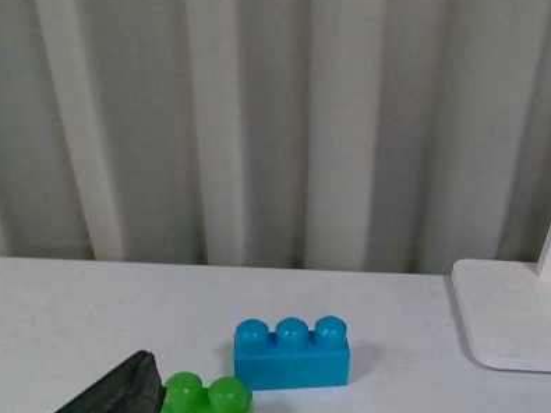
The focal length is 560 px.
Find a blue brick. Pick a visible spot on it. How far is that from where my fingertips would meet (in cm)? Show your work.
Where the fingertips would meet: at (384, 368), depth ≈ 10.2 cm
Blue brick: at (289, 357), depth ≈ 45.9 cm
Forward = object depth - fingertip depth = 45.9 - 10.2 = 35.7 cm
Right of the fingertips ≈ -4.2 cm
Down from the fingertips ≈ 5.6 cm
Straight-line distance = sqrt(forward^2 + right^2 + down^2) = sqrt(35.7^2 + (-4.2)^2 + 5.6^2) = 36.4 cm
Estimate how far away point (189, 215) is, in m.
0.699
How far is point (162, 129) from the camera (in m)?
0.631
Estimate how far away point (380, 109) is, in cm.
59.7
